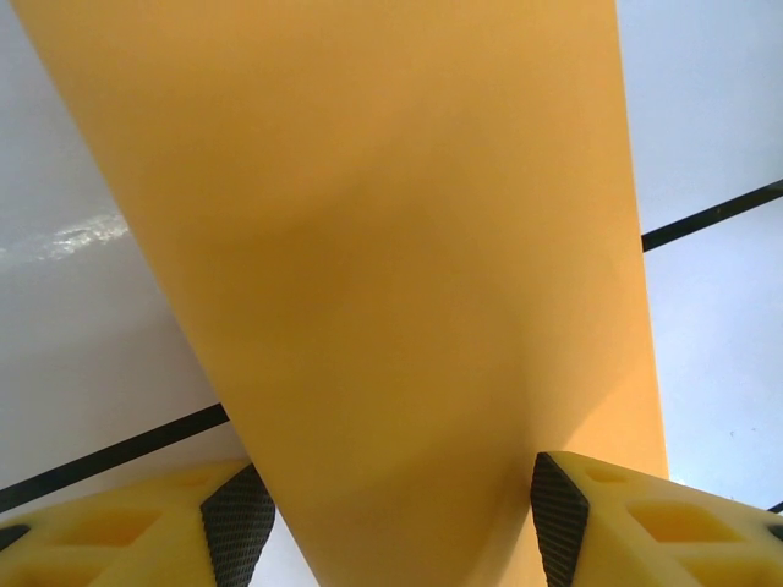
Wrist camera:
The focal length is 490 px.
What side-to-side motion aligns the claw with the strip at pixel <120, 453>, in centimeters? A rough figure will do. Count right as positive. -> -5
